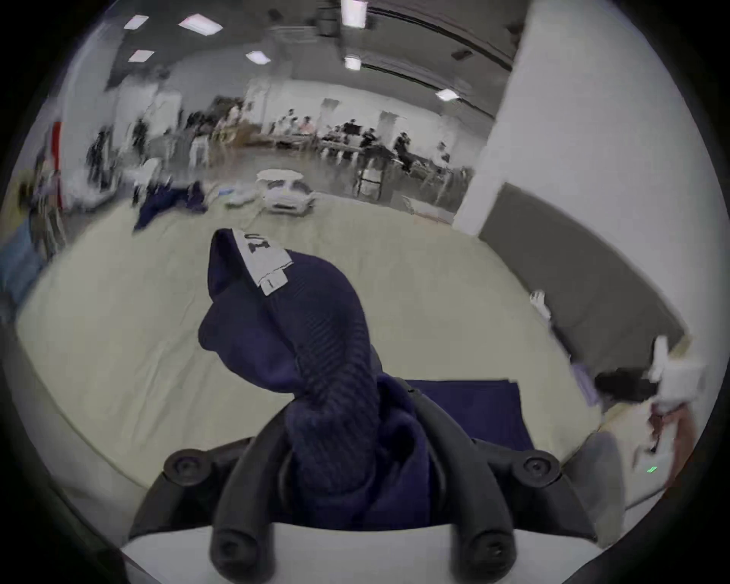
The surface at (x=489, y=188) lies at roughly 43.7in from the camera.
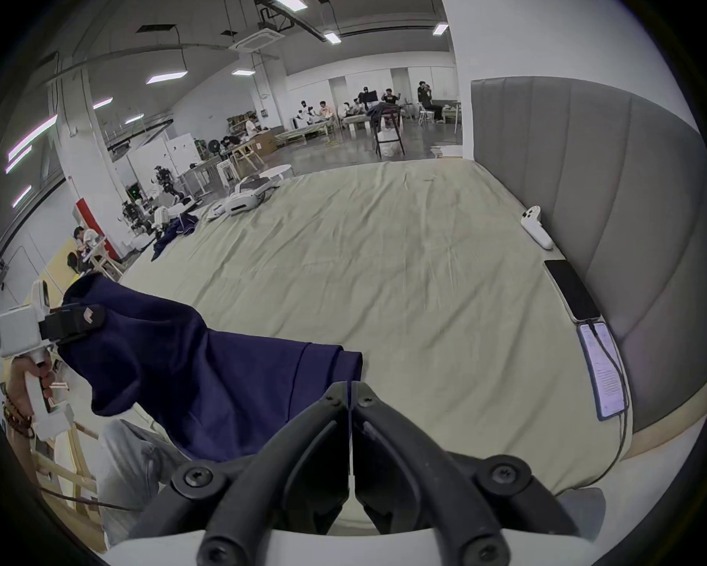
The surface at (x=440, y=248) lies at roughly 16.3in from the camera.
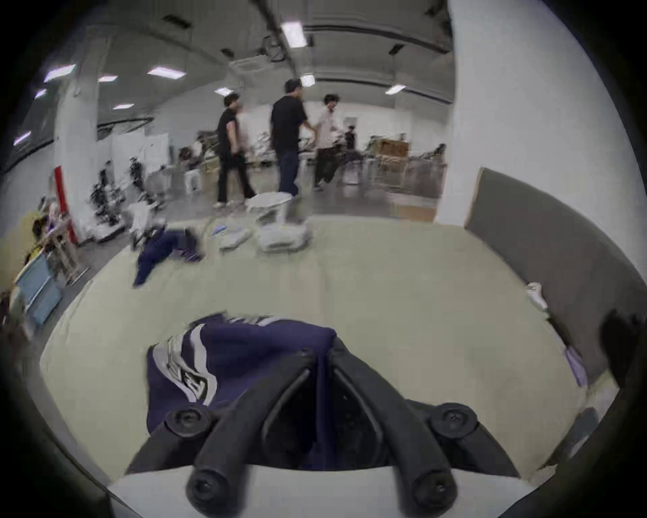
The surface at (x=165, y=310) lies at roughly 16.3in from the camera.
